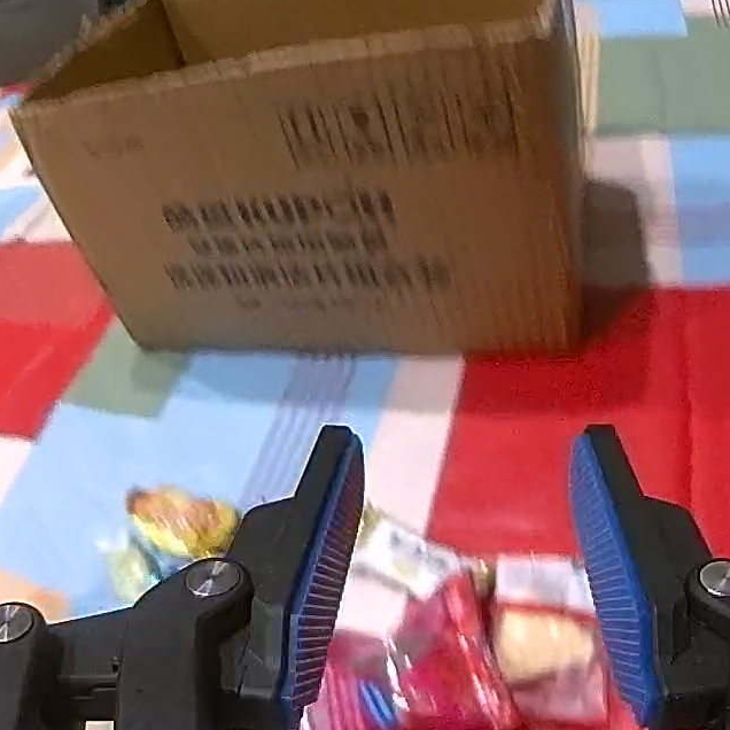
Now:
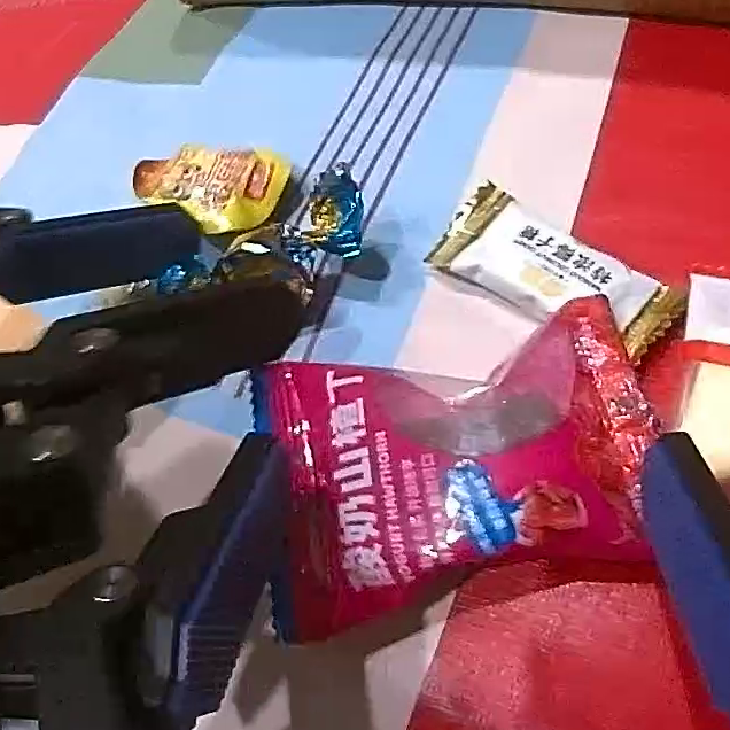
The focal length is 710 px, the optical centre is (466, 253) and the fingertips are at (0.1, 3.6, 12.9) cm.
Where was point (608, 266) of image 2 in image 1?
[446, 557]
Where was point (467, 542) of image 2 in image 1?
[378, 724]
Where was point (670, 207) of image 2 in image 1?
[491, 507]
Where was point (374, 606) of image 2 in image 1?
out of view
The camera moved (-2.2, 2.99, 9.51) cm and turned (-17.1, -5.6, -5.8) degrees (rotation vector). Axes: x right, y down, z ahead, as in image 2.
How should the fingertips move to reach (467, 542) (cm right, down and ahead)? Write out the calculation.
Match in image 1: (378, 724)
Lens distortion: too large to triangulate
Depth ≈ 11.4 cm
Right of the camera ≈ 0.0 cm
Down from the camera ≈ 4.9 cm
Offset = (right, down, depth) − fingertips = (0.0, 4.9, 11.4) − (0.1, 3.6, 12.9) = (-0.1, 1.3, -1.5) cm
If I closed now, would that point be between the fingertips? yes
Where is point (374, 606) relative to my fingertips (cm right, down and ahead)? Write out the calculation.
Match in image 1: out of view, so can't triangulate
Depth ≈ 11.3 cm
Right of the camera ≈ -1.6 cm
Down from the camera ≈ 6.2 cm
Offset = (right, down, depth) − fingertips = (-1.6, 6.2, 11.3) − (0.1, 3.6, 12.9) = (-1.7, 2.6, -1.6) cm
If I closed now, would that point be between the fingertips? no
